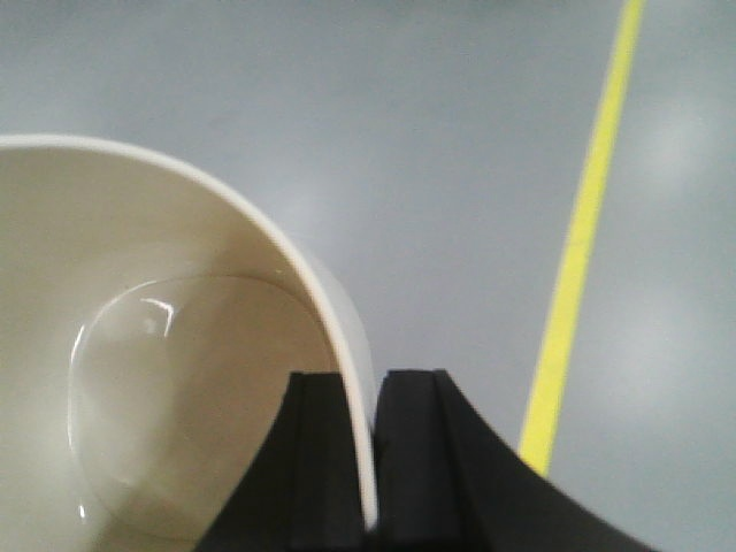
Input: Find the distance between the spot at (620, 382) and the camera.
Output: 122.6 centimeters, roughly.
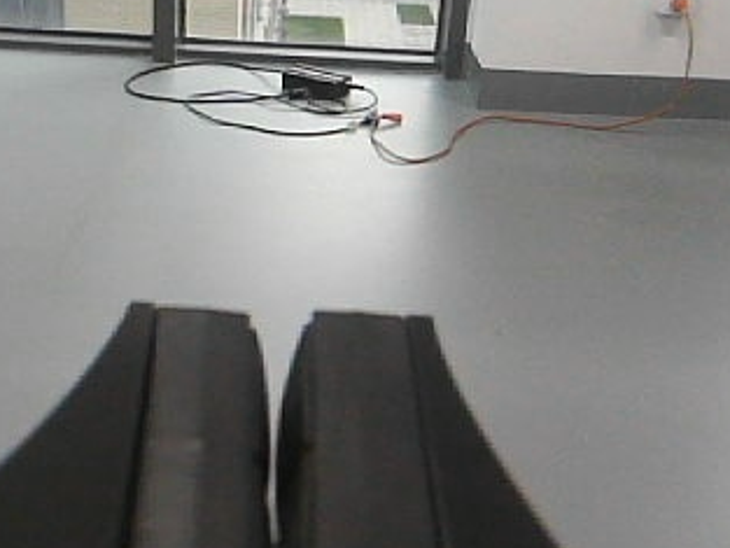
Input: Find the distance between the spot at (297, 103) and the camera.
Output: 288.1 centimeters, roughly.
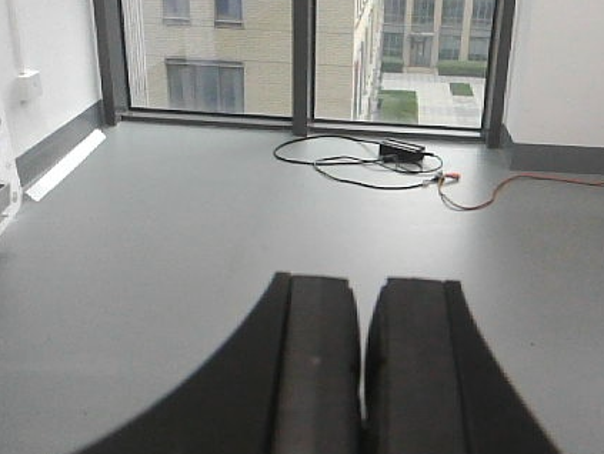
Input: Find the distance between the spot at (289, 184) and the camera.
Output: 246.8 centimeters, roughly.
